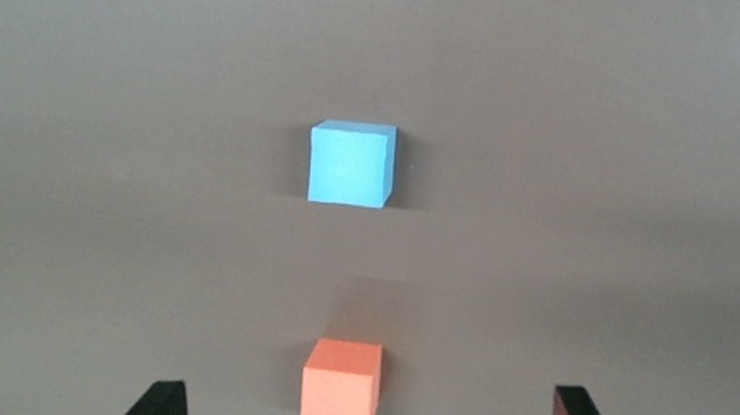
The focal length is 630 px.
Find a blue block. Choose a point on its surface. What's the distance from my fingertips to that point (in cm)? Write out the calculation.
Where the fingertips would meet: pixel (376, 399), depth ≈ 16.4 cm
Blue block: pixel (351, 153), depth ≈ 49.2 cm
Forward = object depth - fingertip depth = 49.2 - 16.4 = 32.8 cm
Right of the fingertips ≈ -4.1 cm
Down from the fingertips ≈ -7.5 cm
Distance = sqrt(forward^2 + right^2 + down^2) = sqrt(32.8^2 + (-4.1)^2 + (-7.5)^2) = 33.9 cm
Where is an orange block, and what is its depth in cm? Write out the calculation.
Position in the image: (343, 370)
Edge pixels: (303, 384), (378, 393)
Size in pixels = sqrt((378 - 303)^2 + (393 - 384)^2) = 76 px
True size ≈ 6.6 cm
Depth = focal length * true size / size in pixels = 630 * 6.6 / 76 = 54.7 cm
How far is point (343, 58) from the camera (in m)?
0.538
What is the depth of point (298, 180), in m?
0.564
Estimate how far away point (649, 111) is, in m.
0.528
